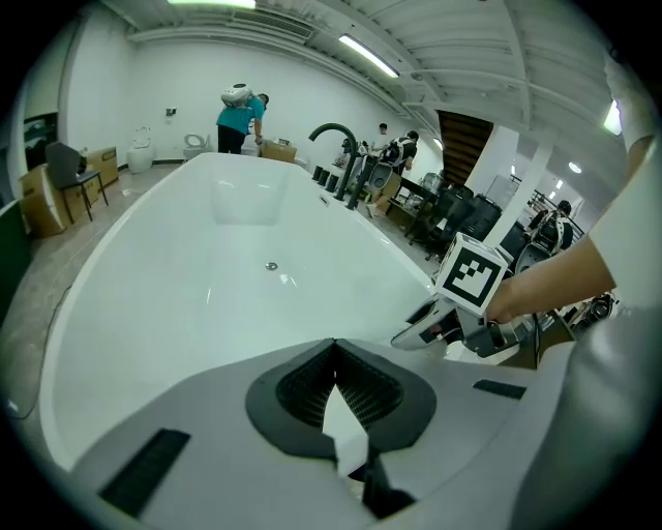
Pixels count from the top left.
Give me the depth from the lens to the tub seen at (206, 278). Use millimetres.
roughly 617 mm
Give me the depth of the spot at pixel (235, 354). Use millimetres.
roughly 455 mm
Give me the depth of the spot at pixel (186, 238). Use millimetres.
roughly 719 mm
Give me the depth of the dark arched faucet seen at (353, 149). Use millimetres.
roughly 531 mm
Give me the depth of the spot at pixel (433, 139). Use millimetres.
roughly 3519 mm
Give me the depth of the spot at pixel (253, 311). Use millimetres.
roughly 610 mm
